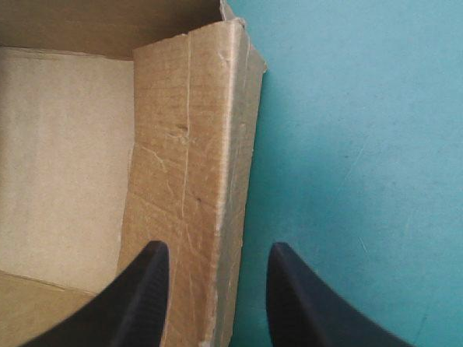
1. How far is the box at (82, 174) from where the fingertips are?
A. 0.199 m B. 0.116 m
A
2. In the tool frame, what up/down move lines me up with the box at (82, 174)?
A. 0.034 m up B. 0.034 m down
B
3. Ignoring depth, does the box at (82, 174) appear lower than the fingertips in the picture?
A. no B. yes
A
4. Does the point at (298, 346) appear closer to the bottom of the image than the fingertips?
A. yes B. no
A
